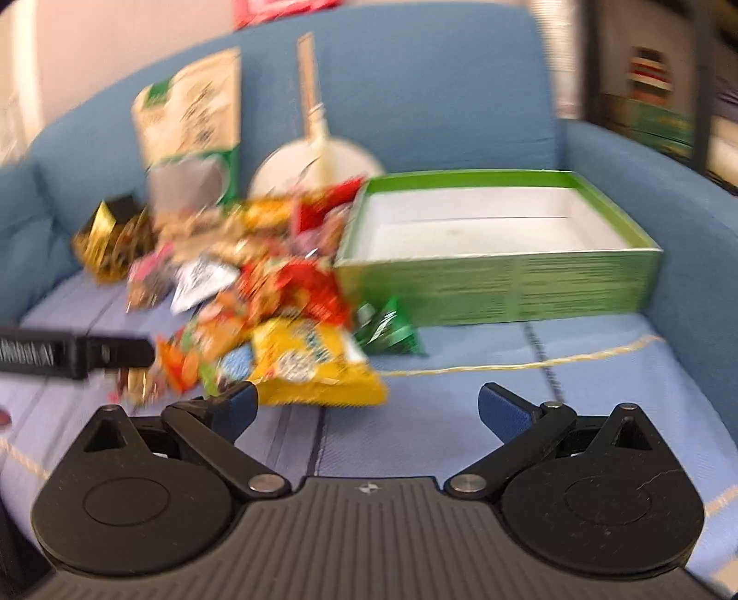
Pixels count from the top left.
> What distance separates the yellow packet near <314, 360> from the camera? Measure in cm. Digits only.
21.5
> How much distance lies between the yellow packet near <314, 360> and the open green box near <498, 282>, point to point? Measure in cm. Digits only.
14.9
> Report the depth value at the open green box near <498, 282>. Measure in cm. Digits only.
25.3
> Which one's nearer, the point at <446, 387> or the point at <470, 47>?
point at <446, 387>
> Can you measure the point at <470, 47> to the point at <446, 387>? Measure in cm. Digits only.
42.6
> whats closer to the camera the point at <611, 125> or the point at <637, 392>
point at <637, 392>
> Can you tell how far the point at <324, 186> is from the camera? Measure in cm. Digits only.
42.7
